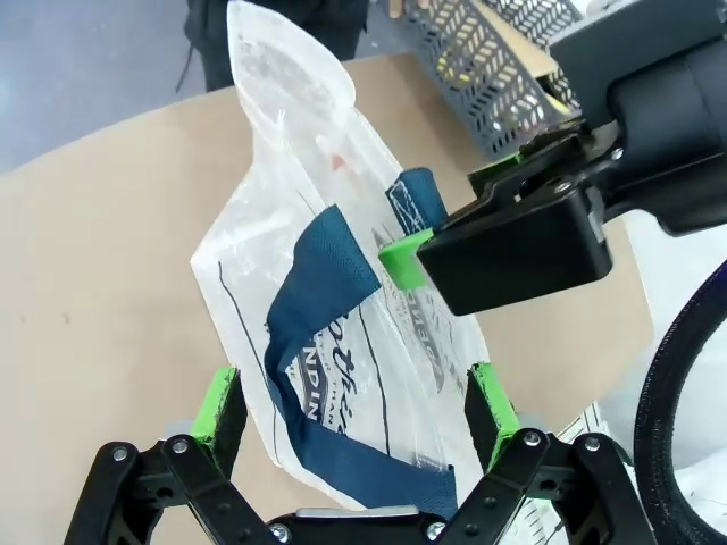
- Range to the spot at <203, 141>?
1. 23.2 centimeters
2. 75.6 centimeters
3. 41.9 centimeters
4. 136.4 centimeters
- 3
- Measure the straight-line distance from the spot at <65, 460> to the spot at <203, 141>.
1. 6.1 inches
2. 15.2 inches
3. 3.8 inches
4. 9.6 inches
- 2
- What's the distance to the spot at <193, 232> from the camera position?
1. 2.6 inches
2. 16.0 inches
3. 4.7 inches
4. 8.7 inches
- 2
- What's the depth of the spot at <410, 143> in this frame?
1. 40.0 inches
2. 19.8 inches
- 2
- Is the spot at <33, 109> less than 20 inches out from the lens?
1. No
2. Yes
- 1
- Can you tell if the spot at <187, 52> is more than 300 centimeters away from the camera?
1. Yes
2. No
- 2
